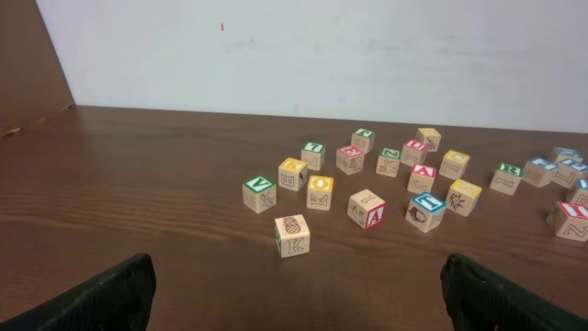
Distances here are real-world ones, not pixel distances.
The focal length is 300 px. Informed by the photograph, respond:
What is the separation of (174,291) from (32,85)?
557mm

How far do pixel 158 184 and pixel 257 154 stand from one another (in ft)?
0.51

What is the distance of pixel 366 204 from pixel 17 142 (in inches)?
23.00

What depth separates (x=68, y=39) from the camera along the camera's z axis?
1.920ft

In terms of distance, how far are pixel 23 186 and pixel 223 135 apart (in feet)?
0.95

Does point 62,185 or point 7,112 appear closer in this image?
point 62,185

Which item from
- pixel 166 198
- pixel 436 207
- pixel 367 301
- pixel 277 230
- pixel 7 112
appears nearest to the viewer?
pixel 367 301

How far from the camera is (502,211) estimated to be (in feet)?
1.24

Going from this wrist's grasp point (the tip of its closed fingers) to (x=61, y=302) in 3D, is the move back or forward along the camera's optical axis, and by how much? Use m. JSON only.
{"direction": "back", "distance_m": 0.031}

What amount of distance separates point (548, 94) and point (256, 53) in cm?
55.8

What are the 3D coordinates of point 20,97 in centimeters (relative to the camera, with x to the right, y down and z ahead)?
(-50.8, -12.7, 54.4)

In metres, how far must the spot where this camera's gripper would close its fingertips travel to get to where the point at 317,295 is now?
0.20

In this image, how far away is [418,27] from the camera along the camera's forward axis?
518mm

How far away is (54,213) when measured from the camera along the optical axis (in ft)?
1.16

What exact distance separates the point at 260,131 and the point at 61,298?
1.641 feet

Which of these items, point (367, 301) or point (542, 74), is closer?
point (367, 301)

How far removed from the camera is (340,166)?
44.7 centimetres

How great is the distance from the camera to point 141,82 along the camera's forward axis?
61.6cm

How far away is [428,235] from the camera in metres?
0.34

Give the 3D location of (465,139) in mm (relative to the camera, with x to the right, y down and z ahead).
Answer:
(313, -50, 550)

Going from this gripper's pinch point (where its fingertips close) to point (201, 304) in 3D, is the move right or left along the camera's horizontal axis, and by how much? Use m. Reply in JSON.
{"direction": "left", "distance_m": 0.082}

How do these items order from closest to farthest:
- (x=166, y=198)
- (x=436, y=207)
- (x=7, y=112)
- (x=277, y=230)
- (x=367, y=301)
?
(x=367, y=301) < (x=277, y=230) < (x=436, y=207) < (x=166, y=198) < (x=7, y=112)

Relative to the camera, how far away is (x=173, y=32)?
0.56 metres

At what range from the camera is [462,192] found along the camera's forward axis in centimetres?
36.0

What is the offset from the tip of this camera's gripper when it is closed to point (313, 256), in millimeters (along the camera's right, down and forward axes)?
(19, 60, 214)

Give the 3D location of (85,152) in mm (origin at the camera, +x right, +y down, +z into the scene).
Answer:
(-343, -23, 482)

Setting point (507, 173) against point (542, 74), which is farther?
point (542, 74)
